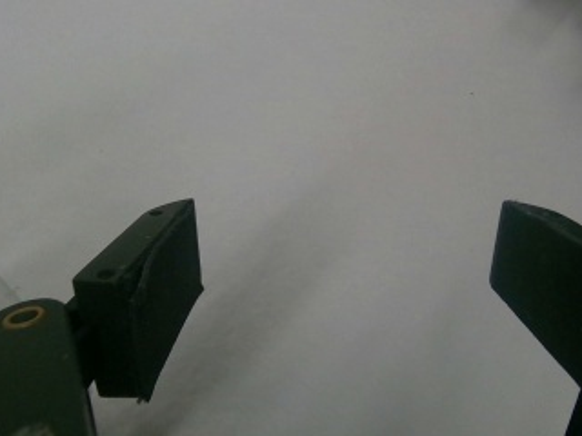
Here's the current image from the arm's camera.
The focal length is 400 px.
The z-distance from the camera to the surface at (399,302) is 15.9 cm.
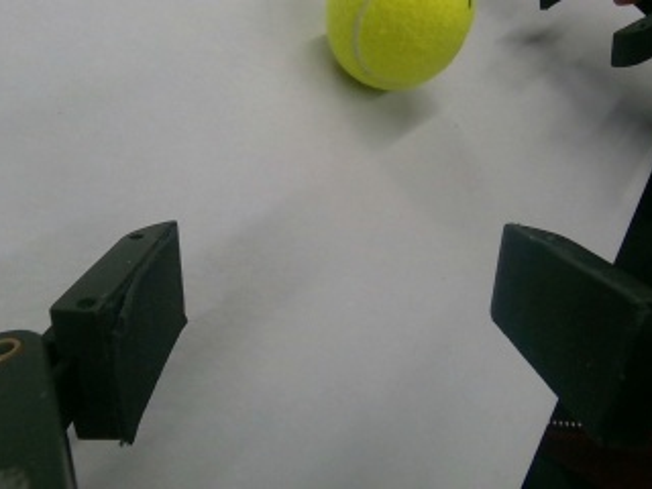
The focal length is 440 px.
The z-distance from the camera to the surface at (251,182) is 17.3 cm.
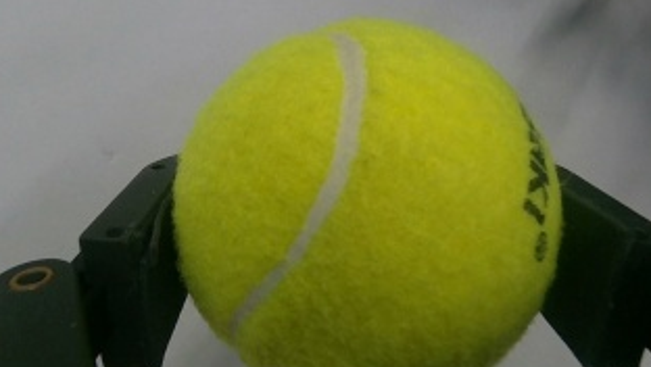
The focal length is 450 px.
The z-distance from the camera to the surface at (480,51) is 22.7 cm.
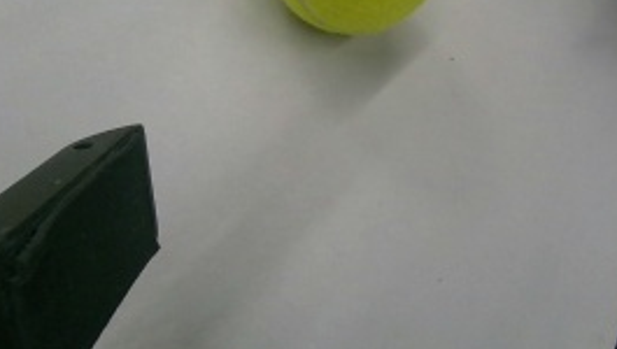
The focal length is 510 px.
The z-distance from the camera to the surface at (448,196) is 18.6 cm.
